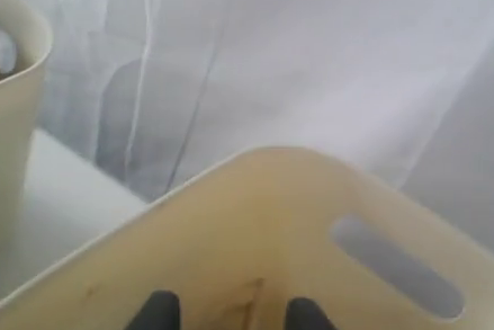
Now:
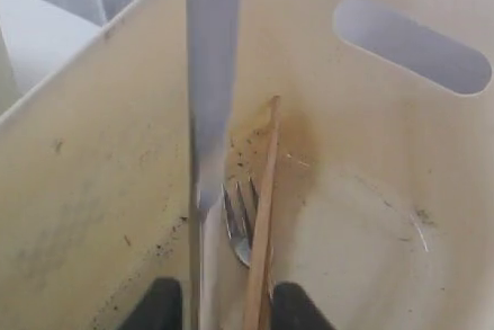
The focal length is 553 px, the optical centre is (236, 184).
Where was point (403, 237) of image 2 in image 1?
out of view
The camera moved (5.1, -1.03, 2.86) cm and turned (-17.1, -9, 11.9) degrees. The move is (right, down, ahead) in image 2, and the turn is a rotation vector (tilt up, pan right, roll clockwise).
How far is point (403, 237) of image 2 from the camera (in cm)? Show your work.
Same point in image 1: out of view, so can't triangulate
Depth by eye ≈ 35.5 cm
